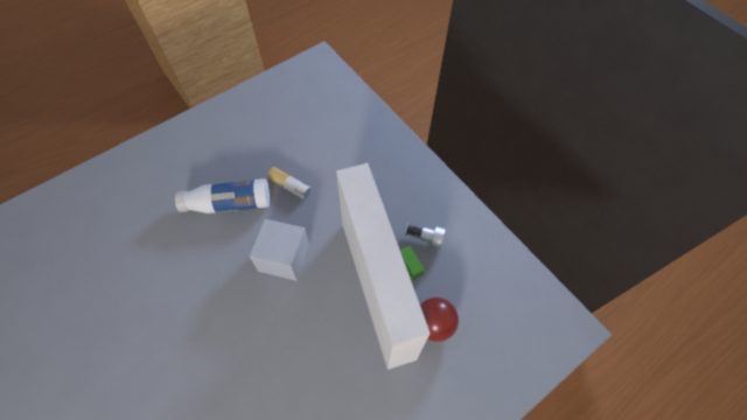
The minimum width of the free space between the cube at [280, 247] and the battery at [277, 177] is 6.7 centimeters.
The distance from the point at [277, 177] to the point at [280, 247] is 14.2 centimeters.
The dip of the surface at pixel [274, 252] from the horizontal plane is 0 deg.
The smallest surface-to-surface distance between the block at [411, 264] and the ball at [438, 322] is 3.9 centimeters.
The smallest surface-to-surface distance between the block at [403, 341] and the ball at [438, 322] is 1.0 centimeters.
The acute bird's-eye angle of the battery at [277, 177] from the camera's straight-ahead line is 58 deg.
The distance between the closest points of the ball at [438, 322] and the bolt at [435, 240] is 7.9 centimeters.
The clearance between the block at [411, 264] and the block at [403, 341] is 2.3 centimeters.
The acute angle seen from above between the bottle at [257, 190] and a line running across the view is 7 deg.
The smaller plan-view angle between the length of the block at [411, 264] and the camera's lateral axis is 62 deg.
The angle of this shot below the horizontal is 62 deg.
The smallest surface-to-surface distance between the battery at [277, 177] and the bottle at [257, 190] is 1.1 centimeters.
